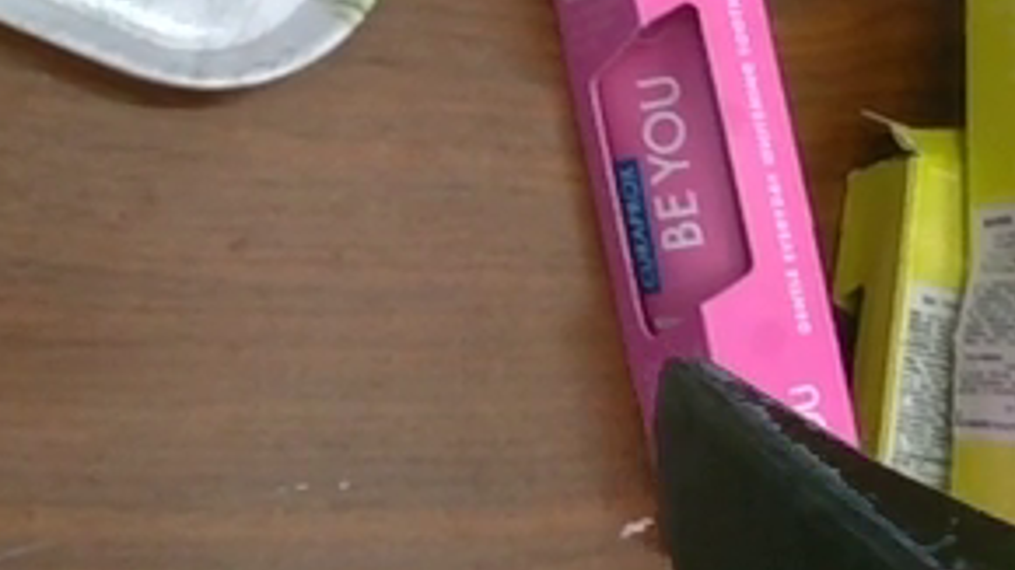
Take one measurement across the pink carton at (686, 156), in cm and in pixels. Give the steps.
Physical size ≈ 4.7 cm
Edges: (591, 177), (793, 134)
Apparent size = √((793 - 591)² + (177 - 134)²) = 207 px
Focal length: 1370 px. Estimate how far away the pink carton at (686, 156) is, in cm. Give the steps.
Depth = focal length · physical size / apparent size = 1370 · 4.7 / 207 = 31.1 cm
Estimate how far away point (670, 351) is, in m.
0.308
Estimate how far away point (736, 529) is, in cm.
11.9
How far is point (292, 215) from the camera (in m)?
0.309
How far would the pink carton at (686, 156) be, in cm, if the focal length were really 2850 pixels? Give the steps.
Depth = focal length · physical size / apparent size = 2850 · 4.7 / 207 = 64.7 cm
